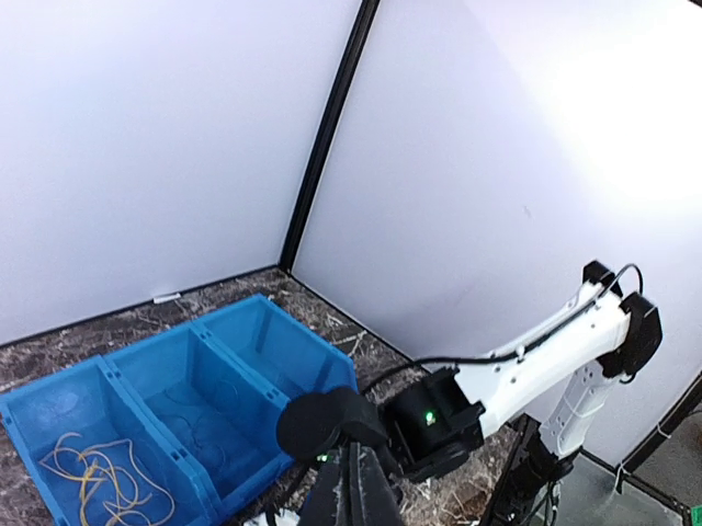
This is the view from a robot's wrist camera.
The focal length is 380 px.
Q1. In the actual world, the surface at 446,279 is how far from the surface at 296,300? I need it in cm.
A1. About 34.6 cm

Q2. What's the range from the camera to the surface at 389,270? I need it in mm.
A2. About 882 mm

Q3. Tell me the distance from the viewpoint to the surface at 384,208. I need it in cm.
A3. About 86.1 cm

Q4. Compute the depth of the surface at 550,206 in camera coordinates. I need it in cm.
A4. About 63.8 cm

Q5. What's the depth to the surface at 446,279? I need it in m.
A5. About 0.799 m

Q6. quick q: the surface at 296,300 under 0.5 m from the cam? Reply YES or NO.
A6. NO

